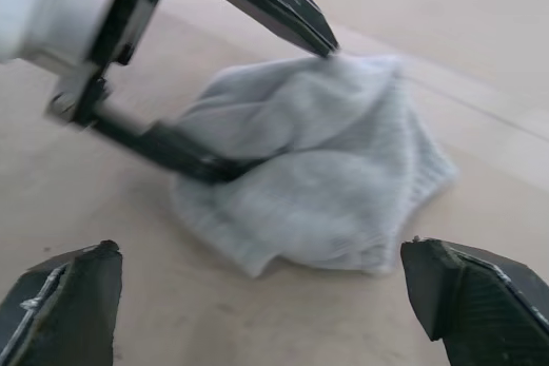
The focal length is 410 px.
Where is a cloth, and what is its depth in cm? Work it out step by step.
Location: (354, 165)
Edge pixels: (309, 58), (316, 267)
Apparent size = √((316 − 309)² + (267 − 58)²) = 209 px
Physical size ≈ 8.7 cm
Distance = focal length × physical size / apparent size = 410 × 8.7 / 209 = 17.1 cm
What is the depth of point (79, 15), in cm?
10.5
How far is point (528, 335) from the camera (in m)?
0.06
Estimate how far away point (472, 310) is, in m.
0.07
